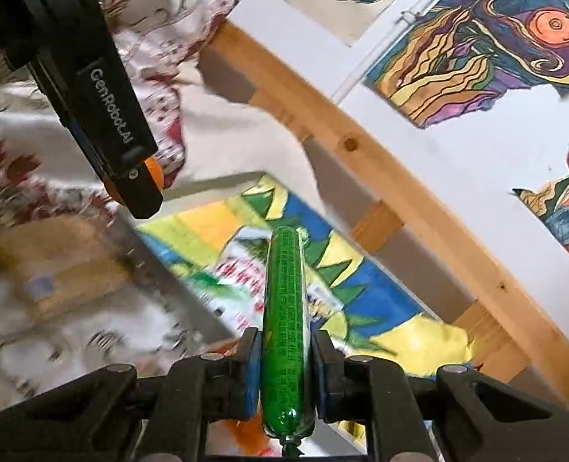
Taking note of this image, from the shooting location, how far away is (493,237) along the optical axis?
1.878ft

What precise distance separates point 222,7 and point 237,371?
67.7 centimetres

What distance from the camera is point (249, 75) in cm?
66.1

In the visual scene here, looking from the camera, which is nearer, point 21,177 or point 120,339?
point 120,339

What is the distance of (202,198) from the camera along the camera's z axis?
48.9 cm

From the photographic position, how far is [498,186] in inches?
22.36

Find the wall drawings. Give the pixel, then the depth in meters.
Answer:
[482, 31], 0.565 meters

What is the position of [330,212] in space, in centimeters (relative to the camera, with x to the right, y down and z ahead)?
(6.6, -2.6, 61.3)

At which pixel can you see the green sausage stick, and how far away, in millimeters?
[285, 317], 138 millimeters

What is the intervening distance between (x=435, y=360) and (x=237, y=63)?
1.768 ft

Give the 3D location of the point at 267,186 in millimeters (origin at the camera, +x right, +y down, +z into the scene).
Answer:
(-22, -59, 564)

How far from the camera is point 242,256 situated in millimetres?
427

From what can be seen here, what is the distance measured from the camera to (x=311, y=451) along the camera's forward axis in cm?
29.9

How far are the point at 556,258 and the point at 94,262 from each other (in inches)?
23.00

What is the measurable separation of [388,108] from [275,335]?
57.4 cm

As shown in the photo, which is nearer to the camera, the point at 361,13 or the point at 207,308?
the point at 207,308

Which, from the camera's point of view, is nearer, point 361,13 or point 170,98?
point 170,98

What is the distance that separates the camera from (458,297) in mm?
538

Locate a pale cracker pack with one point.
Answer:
(64, 269)

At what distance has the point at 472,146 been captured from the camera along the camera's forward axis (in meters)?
0.58
